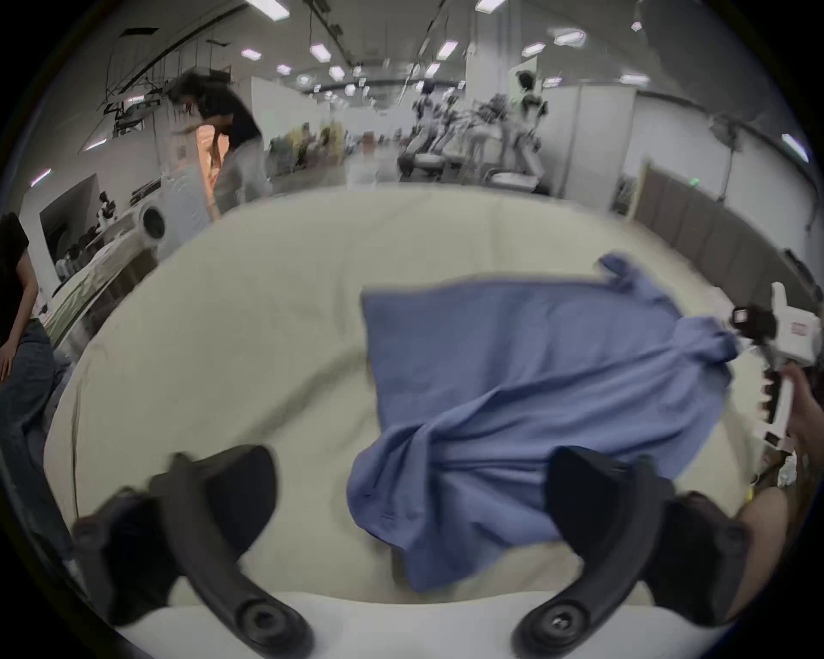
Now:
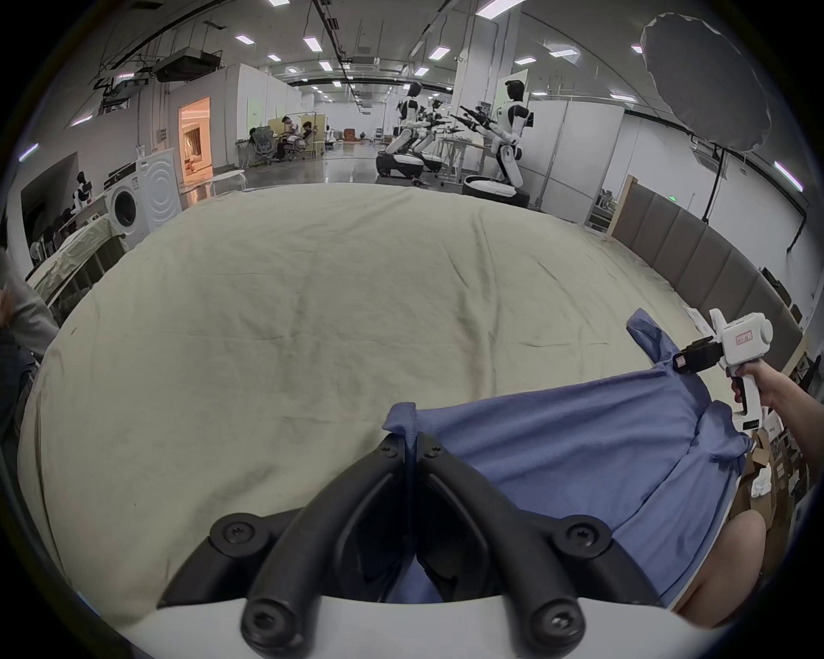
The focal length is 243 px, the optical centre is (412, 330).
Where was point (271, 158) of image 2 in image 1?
[294, 165]
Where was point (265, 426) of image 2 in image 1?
[310, 381]
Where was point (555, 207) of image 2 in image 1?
[578, 194]
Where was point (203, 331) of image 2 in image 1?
[254, 316]
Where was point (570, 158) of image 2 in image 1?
[588, 144]
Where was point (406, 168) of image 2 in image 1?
[428, 166]
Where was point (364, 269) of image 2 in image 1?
[391, 260]
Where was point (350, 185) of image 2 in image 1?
[371, 188]
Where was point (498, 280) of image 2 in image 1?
[512, 264]
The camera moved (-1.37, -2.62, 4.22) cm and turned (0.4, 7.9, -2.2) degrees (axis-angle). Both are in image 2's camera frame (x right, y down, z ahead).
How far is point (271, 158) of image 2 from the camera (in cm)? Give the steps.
Match in image 1: (294, 165)
Lens distortion: too large to triangulate
Depth by eye ≈ 441.9 cm
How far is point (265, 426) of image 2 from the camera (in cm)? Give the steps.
Match in image 1: (310, 381)
Lens distortion: too large to triangulate
Depth by eye ≈ 14.7 cm
